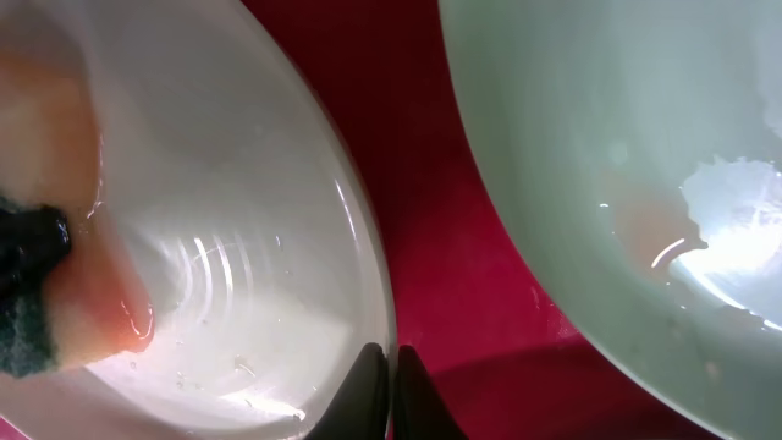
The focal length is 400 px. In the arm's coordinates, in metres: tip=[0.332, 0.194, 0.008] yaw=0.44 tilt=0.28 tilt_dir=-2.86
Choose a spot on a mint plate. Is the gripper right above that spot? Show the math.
Mint plate: at (635, 183)
Going straight down, the gripper lands at: (402, 325)
Gap right in the image ≈ 0.047 m
Gap up in the image ≈ 0.045 m
Image right, in the arm's axes = (cos(yaw), sin(yaw)) = (cos(0.44), sin(0.44)) = (0.905, 0.426)
Image up, in the arm's axes = (-sin(yaw), cos(yaw)) = (-0.426, 0.905)
Move = gap right · image right + gap up · image up = 0.047 · (0.905, 0.426) + 0.045 · (-0.426, 0.905) = (0.023, 0.061) m
New position = tip + move = (0.332, 0.194) + (0.023, 0.061) = (0.355, 0.255) m
Length of the move = √(0.023² + 0.061²) = 0.065 m
Lined up (within 0.02 m)? 0.065 ≥ 0.02, so no
